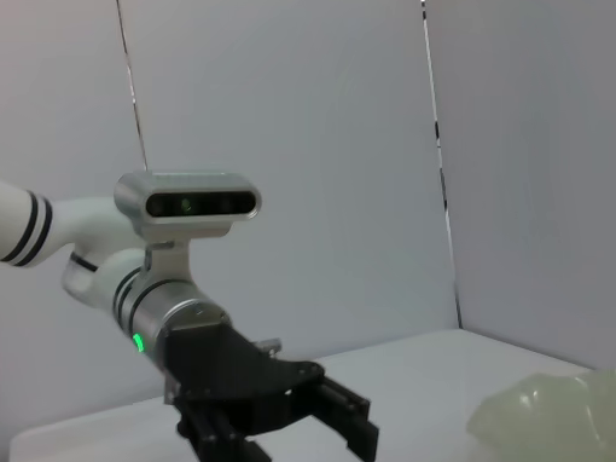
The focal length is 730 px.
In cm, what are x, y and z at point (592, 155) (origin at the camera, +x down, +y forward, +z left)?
(-7.6, 74.3, -28.4)

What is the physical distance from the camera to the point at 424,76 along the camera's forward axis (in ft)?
3.29

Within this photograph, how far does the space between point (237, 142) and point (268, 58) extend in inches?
4.51

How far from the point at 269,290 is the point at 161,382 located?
0.590 ft

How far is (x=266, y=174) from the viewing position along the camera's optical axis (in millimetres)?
949

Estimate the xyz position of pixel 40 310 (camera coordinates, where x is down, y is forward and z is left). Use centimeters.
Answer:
(9.4, 87.0, 31.8)

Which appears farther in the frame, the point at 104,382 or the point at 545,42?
the point at 104,382

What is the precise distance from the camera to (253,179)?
3.097ft

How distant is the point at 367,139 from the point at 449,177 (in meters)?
0.12

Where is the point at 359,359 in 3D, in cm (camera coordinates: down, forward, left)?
(16.7, 95.1, -6.7)

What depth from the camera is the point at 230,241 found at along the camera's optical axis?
94.0 centimetres

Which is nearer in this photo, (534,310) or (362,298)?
(534,310)

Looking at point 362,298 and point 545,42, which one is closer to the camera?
point 545,42

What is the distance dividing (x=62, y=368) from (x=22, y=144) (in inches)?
10.63

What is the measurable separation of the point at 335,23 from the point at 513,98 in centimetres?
26.1

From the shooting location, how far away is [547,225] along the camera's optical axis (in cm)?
82.7

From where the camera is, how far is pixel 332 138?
38.27 inches

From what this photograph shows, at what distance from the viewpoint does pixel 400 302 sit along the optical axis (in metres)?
1.02

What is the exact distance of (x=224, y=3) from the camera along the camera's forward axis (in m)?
0.92

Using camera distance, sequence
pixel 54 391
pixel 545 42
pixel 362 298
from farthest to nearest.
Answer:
pixel 362 298, pixel 54 391, pixel 545 42

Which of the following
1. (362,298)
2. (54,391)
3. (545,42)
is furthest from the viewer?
(362,298)

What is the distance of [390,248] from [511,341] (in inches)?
7.82

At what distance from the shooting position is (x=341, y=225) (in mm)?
984
